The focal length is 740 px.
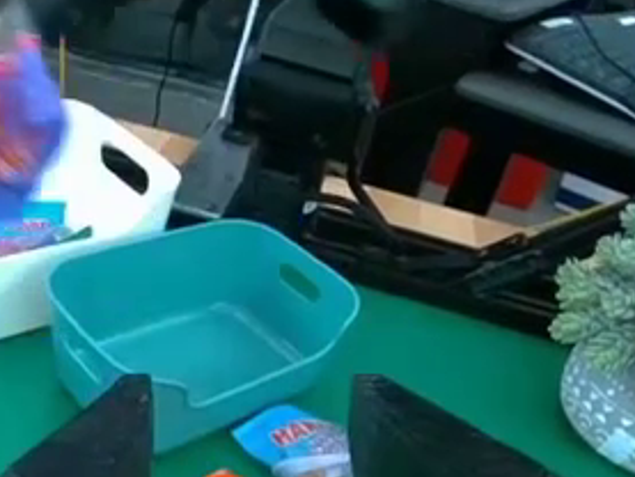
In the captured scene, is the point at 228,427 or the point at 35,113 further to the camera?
the point at 228,427

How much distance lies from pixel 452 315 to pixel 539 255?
0.066m

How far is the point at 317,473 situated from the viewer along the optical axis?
1.143 ft

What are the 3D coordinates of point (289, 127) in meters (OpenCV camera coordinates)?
(-0.020, -0.071, 0.488)

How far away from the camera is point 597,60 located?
87.2 centimetres

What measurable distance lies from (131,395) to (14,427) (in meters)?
0.278

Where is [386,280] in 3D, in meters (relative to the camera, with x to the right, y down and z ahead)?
(0.044, 0.030, 0.531)

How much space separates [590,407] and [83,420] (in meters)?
0.395

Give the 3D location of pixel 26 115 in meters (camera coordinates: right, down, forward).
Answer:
(-0.078, -0.033, 0.190)

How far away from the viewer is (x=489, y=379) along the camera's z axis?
476mm

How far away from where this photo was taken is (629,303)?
15.87 inches

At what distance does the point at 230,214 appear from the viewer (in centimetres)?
52.2

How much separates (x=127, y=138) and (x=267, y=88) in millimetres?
94

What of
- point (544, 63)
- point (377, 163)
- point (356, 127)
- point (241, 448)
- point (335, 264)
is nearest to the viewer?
point (241, 448)

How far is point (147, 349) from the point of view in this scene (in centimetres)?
40.6

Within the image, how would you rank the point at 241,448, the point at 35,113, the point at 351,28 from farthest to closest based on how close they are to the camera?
the point at 241,448, the point at 351,28, the point at 35,113

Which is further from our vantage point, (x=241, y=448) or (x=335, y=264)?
(x=335, y=264)

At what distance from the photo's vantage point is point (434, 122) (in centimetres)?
88.2

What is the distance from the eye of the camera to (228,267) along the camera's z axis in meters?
0.445

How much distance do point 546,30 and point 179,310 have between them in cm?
62.6

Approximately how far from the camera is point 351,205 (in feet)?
1.873

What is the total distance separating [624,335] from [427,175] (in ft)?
1.775
